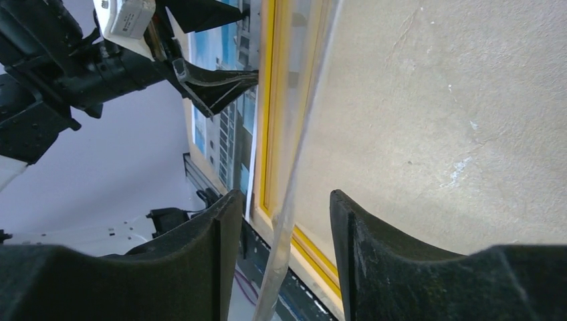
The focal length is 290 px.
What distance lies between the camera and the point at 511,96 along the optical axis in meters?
0.152

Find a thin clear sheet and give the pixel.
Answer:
(304, 120)

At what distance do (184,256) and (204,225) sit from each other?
2.8cm

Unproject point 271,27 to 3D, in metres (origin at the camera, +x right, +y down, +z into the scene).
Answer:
(-0.019, -0.149, 0.312)

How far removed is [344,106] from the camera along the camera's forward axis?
10.10 inches

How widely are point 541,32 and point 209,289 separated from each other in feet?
0.598

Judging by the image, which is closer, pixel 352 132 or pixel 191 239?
pixel 191 239

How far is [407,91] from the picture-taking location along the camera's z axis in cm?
20.2

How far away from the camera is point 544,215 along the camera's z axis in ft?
0.497

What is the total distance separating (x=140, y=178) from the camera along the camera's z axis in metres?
0.778

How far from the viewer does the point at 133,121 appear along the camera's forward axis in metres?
0.714

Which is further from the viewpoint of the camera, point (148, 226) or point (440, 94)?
point (148, 226)

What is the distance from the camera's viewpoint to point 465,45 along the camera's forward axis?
0.165 meters

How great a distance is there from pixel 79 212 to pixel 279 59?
695 millimetres

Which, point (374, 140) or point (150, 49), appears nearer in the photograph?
point (374, 140)

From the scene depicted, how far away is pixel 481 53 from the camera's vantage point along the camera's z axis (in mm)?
159

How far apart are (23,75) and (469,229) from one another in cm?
39.2

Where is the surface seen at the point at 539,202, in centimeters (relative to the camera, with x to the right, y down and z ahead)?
(13.3, 1.9, 15.2)
